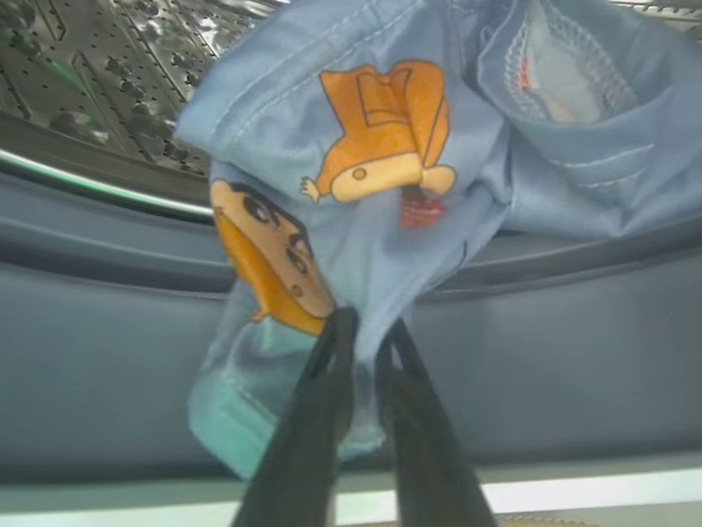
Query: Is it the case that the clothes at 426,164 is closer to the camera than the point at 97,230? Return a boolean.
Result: True
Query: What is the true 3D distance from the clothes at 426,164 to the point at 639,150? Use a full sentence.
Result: Measured in 3D, the distance from the clothes at 426,164 to the point at 639,150 is 58 mm.
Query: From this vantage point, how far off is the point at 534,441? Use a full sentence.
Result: From where the picture was taken, the point at 534,441 is about 103 mm away.
